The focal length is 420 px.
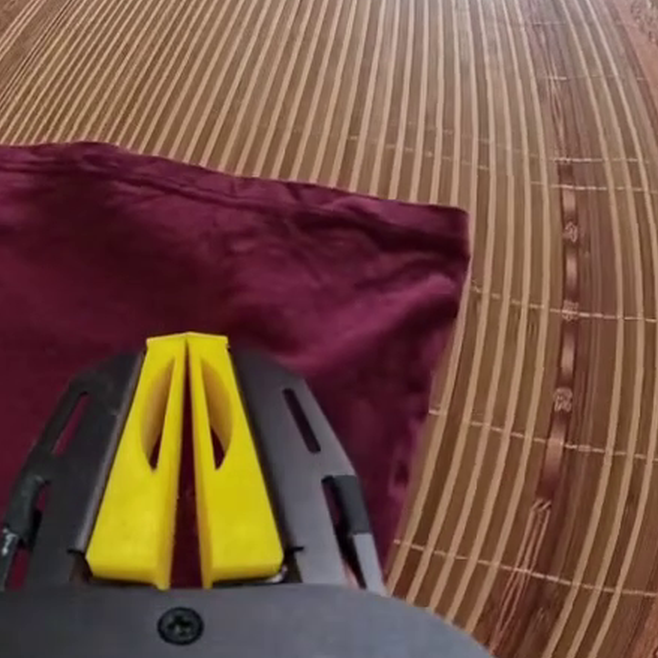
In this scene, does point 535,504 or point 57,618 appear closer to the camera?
point 57,618

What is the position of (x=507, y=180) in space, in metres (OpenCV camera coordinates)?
(0.102, -0.076, 0.221)

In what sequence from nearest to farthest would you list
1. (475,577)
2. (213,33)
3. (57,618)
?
(57,618) < (475,577) < (213,33)

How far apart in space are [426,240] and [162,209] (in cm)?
13.8

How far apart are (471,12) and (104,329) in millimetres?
338

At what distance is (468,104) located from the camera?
0.24 m

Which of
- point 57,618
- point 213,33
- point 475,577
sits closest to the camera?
point 57,618

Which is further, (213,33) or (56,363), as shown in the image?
(213,33)

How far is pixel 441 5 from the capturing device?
0.877 ft

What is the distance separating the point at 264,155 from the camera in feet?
0.74

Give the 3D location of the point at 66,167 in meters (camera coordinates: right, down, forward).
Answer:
(-0.161, -0.104, 0.217)

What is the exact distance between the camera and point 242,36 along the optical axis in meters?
0.26

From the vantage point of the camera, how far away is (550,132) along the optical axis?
23.0 cm

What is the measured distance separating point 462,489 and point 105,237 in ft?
0.72

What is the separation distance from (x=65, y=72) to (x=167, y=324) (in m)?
0.24

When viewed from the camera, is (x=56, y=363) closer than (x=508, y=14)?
Yes

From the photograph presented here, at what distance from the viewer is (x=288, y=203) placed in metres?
0.21

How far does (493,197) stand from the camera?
0.22m

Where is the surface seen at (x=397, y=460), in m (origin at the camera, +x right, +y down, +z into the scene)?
(0.031, 0.055, 0.179)

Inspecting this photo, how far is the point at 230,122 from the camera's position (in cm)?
23.1

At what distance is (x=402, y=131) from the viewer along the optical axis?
0.755ft

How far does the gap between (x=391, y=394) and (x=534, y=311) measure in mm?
82

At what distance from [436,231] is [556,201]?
0.08m
